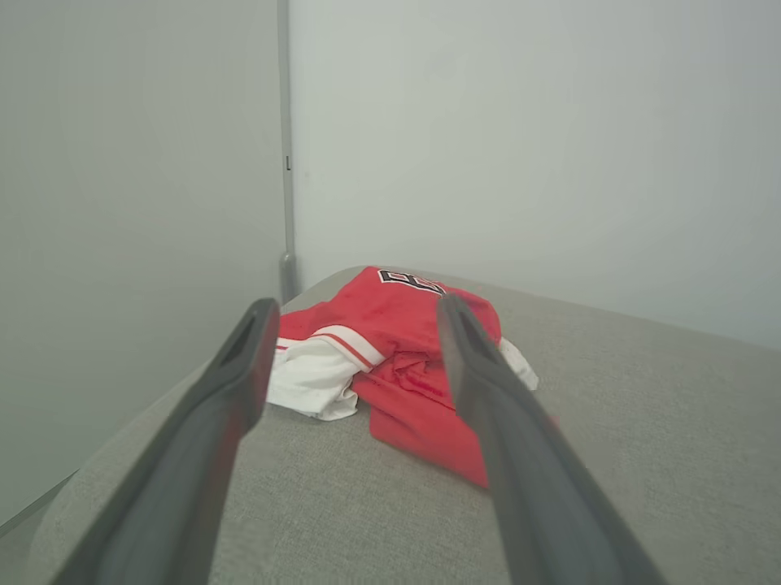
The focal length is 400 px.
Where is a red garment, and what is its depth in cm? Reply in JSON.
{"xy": [375, 322], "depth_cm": 32.1}
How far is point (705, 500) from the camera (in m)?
0.245
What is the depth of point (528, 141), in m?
0.656
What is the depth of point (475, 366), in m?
0.078
